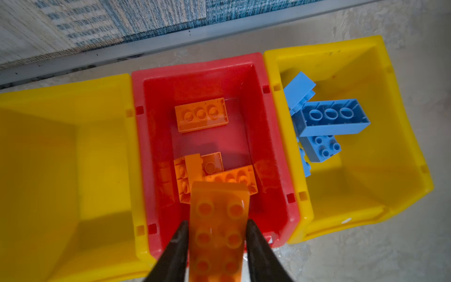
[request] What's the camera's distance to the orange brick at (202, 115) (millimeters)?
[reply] 200 mm.
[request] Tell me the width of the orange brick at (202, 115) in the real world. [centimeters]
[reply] 3.2 cm.
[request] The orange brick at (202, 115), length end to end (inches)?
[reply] 2.5 in.
